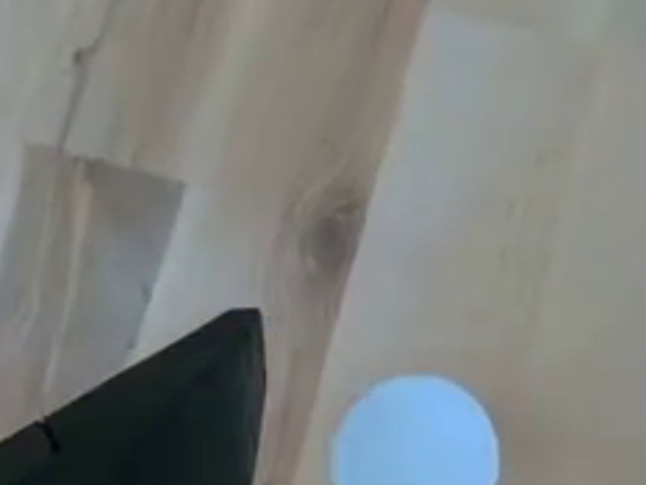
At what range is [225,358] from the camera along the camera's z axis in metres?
0.09

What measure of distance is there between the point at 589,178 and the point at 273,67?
0.08 metres

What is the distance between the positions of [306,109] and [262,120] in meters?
0.01

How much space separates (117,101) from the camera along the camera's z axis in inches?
8.85

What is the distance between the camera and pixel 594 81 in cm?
21.3

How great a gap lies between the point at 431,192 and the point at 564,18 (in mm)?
55

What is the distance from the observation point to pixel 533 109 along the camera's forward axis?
8.41 inches

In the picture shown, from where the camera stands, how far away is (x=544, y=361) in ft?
0.67

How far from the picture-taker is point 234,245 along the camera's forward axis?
0.711 ft

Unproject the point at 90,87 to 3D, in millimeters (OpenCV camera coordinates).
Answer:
(-57, -38, 226)

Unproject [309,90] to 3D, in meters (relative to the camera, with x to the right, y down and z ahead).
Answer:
(-0.003, -0.038, 0.220)

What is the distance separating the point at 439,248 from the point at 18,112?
0.11 meters

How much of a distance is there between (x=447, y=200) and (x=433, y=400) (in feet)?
0.25

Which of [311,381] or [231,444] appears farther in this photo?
[311,381]

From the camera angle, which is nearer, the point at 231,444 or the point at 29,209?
the point at 231,444

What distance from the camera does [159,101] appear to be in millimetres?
224

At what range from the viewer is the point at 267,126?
220 mm

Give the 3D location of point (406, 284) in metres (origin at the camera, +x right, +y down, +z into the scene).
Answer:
(0.020, 0.010, 0.211)

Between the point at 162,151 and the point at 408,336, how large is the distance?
0.07 metres

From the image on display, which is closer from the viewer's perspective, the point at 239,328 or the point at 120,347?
the point at 239,328

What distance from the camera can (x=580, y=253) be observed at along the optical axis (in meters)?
0.21
